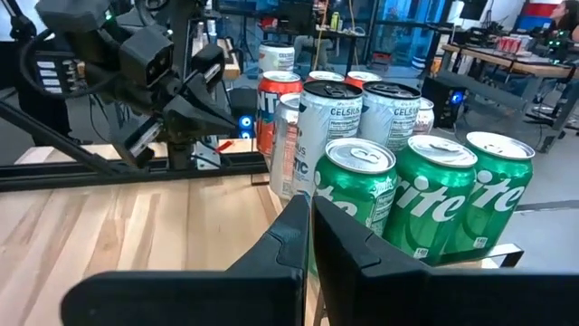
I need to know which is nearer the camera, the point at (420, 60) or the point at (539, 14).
The point at (539, 14)
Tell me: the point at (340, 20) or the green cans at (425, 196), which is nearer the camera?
The green cans at (425, 196)
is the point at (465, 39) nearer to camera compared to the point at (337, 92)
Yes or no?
No
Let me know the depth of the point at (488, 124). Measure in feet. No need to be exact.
11 ft
